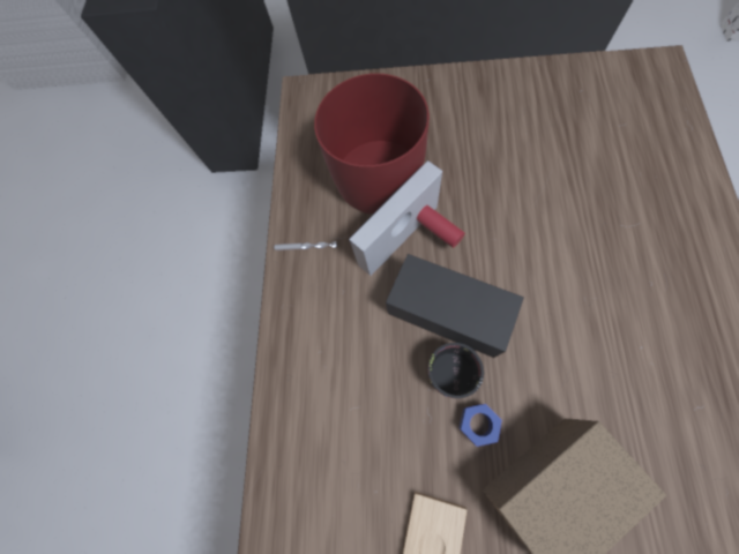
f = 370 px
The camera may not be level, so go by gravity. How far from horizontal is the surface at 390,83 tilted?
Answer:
89 degrees.
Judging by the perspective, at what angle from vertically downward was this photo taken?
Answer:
19 degrees.
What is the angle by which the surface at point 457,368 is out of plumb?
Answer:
90 degrees.
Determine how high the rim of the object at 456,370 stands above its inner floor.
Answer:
1.7in.
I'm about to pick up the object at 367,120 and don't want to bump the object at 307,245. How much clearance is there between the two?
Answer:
2.2in.
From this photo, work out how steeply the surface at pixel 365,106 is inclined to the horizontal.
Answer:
88 degrees.
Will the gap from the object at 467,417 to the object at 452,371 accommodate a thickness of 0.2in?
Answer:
Yes.
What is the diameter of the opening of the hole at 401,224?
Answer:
1.4in.
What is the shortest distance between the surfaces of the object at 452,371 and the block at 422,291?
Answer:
0.3in.
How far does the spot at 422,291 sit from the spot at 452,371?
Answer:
4.1in.
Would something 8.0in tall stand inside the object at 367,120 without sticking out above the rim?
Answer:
No.
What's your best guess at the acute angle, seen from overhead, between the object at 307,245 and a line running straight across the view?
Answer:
1 degree.
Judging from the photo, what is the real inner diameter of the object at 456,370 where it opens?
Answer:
2.1in.
